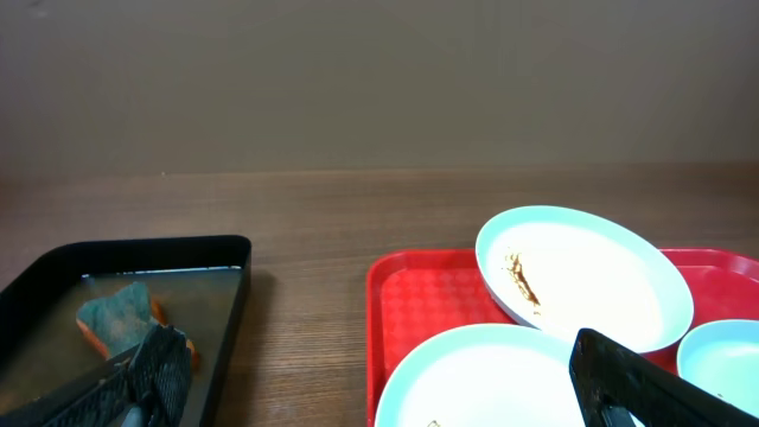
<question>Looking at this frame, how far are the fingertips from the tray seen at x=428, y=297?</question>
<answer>roughly 0.270 metres</answer>
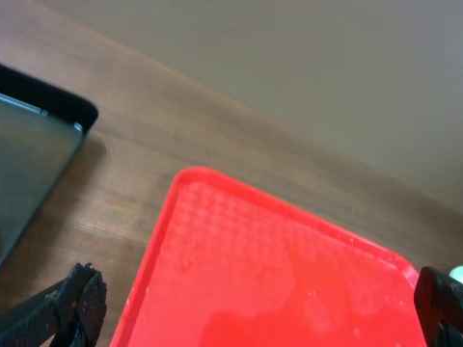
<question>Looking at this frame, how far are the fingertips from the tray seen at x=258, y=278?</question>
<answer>roughly 0.257 metres</answer>
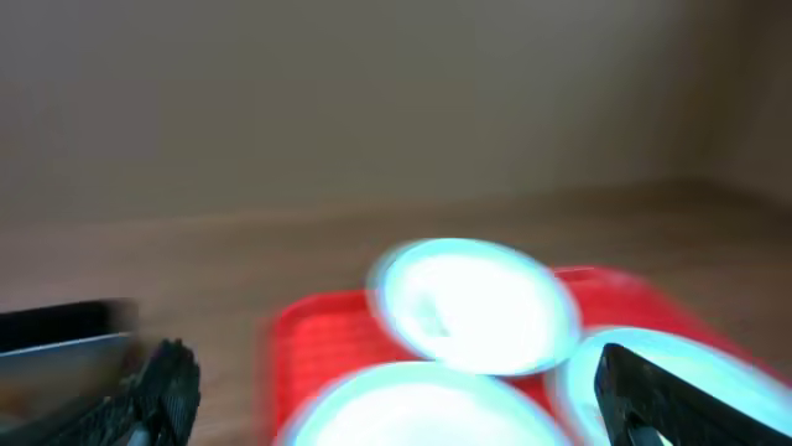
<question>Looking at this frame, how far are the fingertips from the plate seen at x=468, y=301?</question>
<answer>roughly 0.330 metres</answer>
